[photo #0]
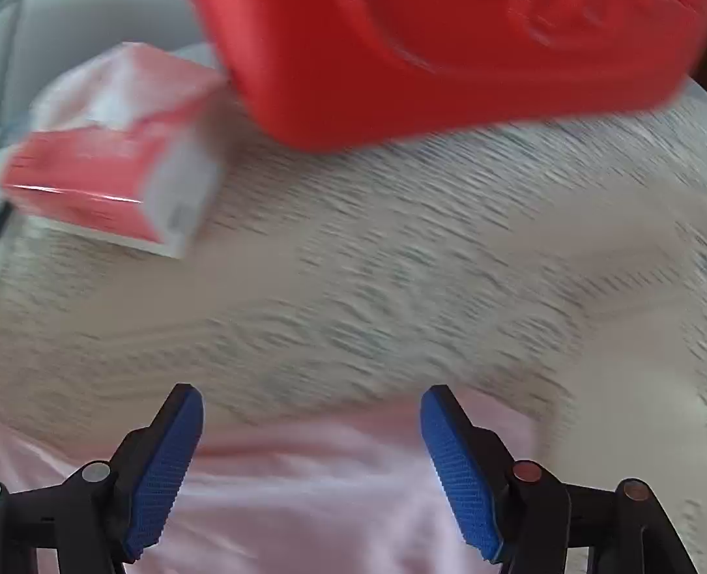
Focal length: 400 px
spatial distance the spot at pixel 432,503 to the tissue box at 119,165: 183 millimeters.
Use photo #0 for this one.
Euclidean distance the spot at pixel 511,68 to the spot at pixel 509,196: 64 millimeters.
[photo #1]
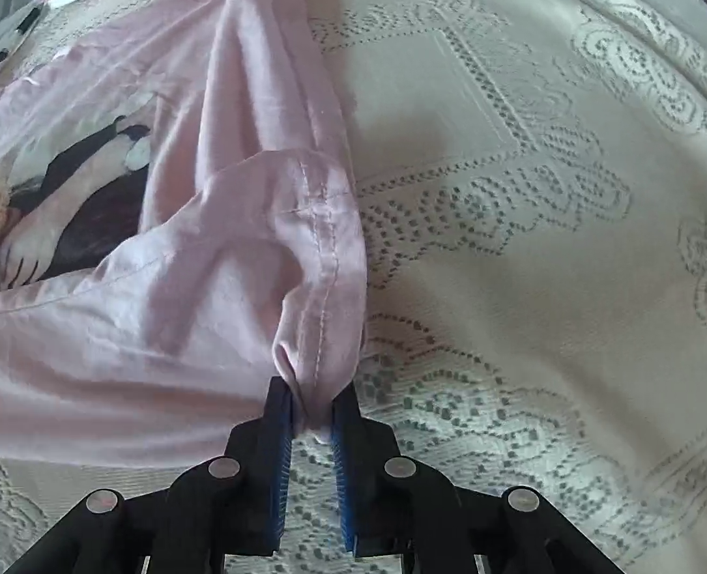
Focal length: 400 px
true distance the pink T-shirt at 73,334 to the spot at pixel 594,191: 226 millimeters.
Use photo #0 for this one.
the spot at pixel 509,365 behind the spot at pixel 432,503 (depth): 20 millimeters.
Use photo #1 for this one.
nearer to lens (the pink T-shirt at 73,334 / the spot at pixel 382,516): The spot at pixel 382,516.
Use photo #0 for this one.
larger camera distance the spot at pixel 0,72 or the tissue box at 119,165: The spot at pixel 0,72.
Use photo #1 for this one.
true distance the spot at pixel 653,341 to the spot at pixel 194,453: 177 millimeters.
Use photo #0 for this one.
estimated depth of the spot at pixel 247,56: 130 millimeters.
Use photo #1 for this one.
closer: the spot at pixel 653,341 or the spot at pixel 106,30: The spot at pixel 653,341.
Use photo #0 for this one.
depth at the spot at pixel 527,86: 162 millimeters.
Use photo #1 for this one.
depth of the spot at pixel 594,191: 146 millimeters.
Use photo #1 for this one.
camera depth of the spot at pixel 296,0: 197 millimeters.
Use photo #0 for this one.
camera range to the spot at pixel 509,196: 187 millimeters.
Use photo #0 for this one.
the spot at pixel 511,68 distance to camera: 149 millimeters.
